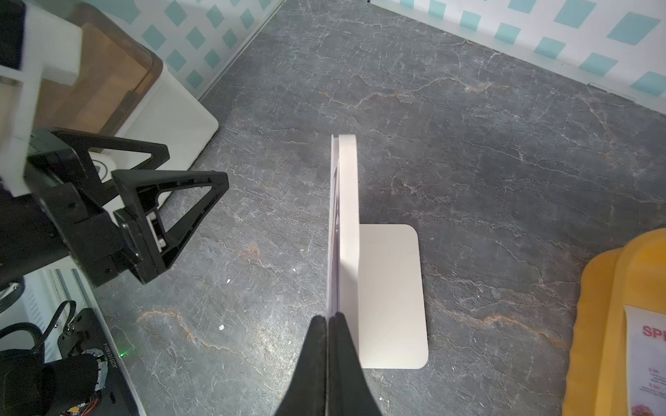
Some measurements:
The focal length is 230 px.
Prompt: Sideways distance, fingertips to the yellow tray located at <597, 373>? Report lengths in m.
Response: Something like 0.228 metres to the right.

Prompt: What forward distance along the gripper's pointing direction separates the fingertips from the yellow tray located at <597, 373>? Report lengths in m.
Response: 0.055 metres along the approach axis.

